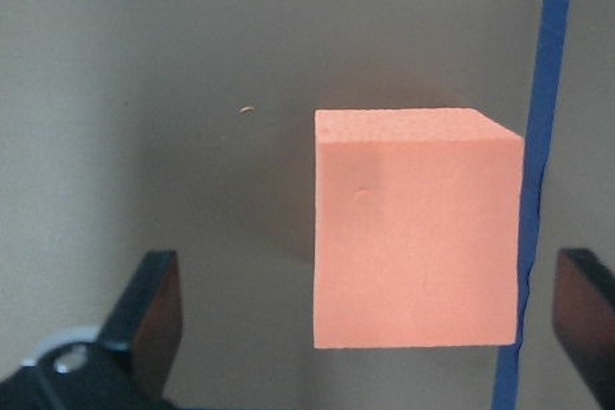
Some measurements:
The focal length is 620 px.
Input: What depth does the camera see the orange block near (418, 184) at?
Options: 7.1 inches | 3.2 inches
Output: 7.1 inches
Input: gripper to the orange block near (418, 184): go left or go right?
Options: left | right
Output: right
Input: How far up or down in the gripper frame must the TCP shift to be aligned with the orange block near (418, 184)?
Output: up: 0.6 inches
